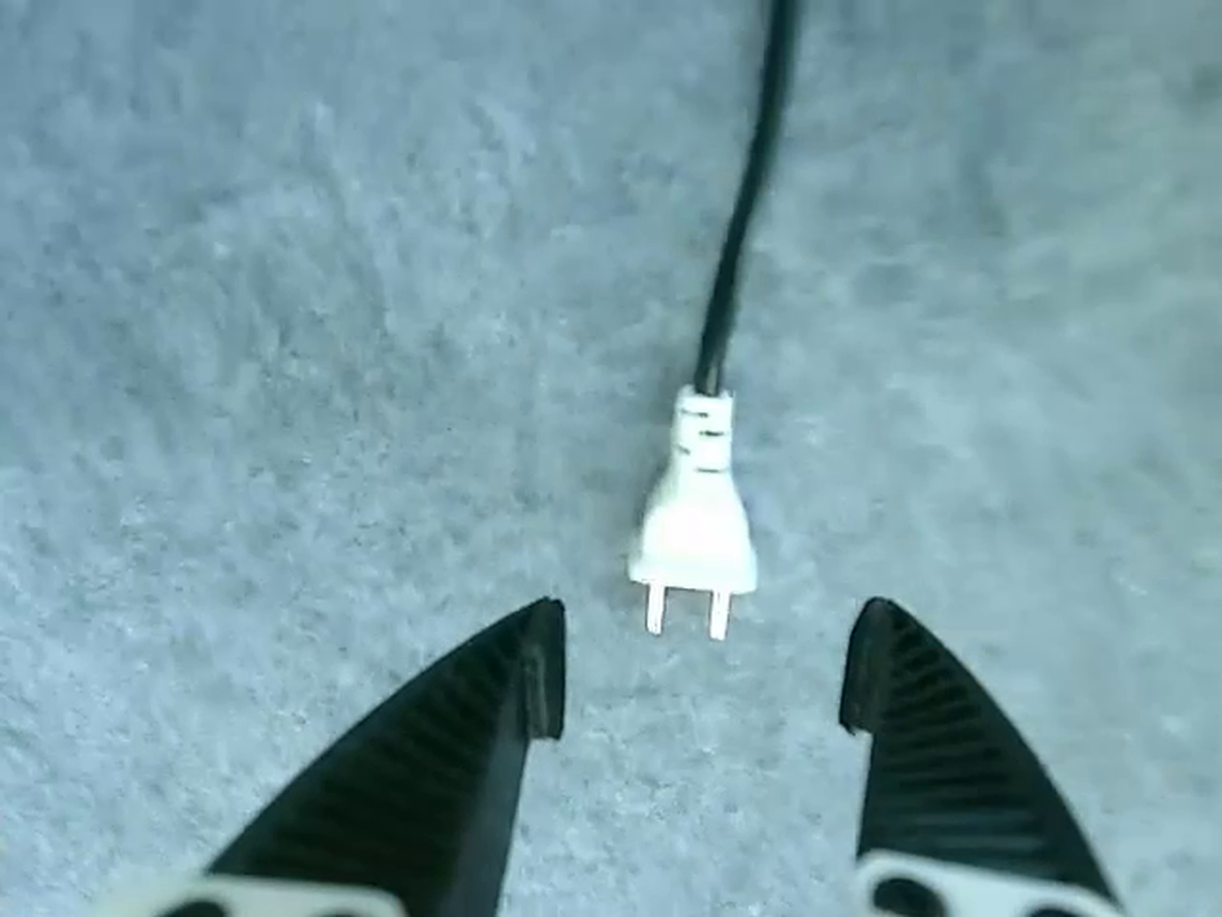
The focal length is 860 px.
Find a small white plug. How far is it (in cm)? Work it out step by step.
Position in the image: (694, 543)
Edges: (689, 589), (728, 394)
Size in pixels = √((728 − 689)² + (589 − 394)²) = 199 px
Physical size ≈ 4.1 cm
Distance from the camera = focal length × physical size ÷ size in pixels = 860 × 4.1 ÷ 199 = 17.7 cm
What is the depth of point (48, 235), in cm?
15.5
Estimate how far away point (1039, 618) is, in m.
0.181
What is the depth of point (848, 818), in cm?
20.7
